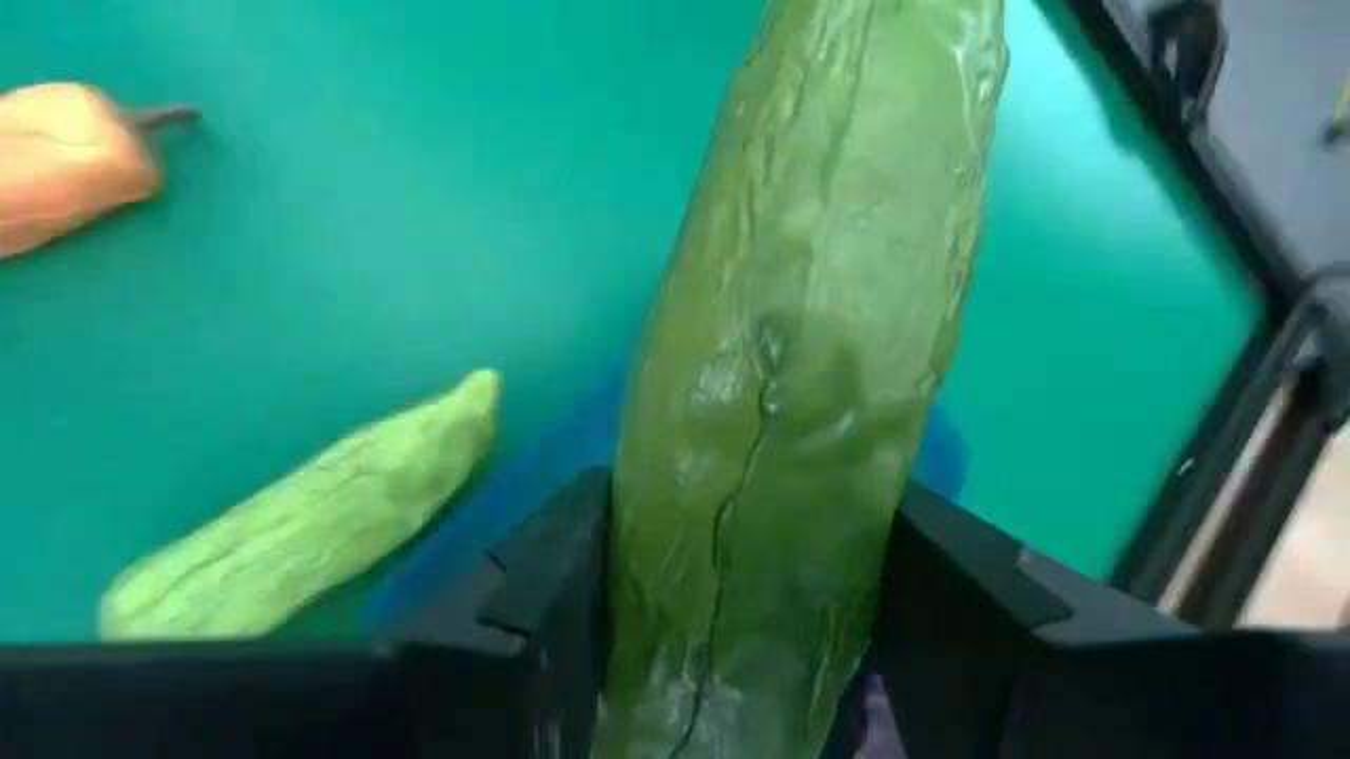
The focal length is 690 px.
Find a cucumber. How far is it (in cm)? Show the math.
Location: (813, 359)
Edge pixels: (646, 335), (927, 417)
Apparent span = sqrt((927 - 646)^2 + (417 - 335)^2) = 293 px
Actual span ≈ 3.7 cm
Depth = focal length * actual span / apparent span = 690 * 3.7 / 293 = 8.7 cm
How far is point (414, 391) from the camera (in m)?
0.26
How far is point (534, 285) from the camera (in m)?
0.28
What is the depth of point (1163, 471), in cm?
40.1
